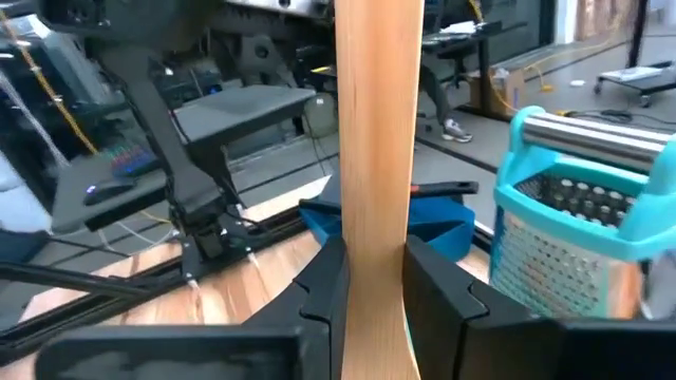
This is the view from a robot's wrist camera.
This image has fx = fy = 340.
For this image, determine the depth of the point at [612, 115].
Answer:
2683 millimetres
The point at [149, 230] is how far from the camera?
Answer:
2476 millimetres
Compared to the point at [413, 250], how much farther from the lens is the point at [260, 227]?
Answer:
585 millimetres
Guess how far the point at [406, 138] is from the lens.
Answer:
84 millimetres
